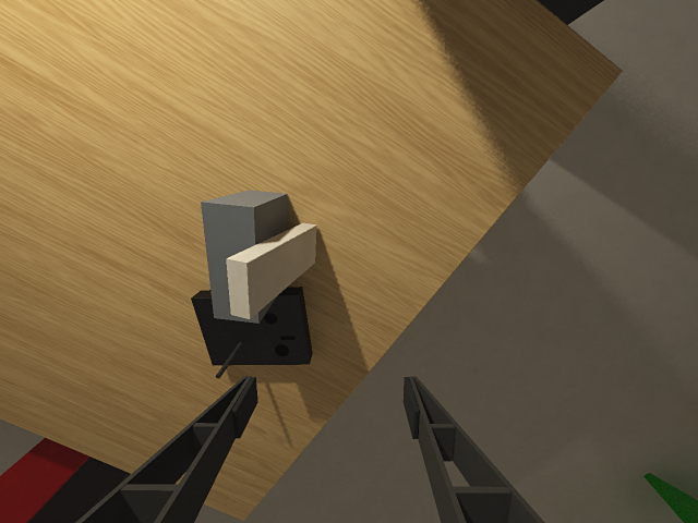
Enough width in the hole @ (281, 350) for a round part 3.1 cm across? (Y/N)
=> N
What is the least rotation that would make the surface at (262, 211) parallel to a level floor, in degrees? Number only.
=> 90
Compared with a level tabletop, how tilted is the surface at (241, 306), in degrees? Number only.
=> 11
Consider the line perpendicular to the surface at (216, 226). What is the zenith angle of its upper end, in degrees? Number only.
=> 0
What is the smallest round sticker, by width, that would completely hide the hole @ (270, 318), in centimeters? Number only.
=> 1.8
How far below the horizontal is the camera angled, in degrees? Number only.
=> 69
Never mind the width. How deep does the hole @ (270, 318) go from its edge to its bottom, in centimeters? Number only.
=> 1.2
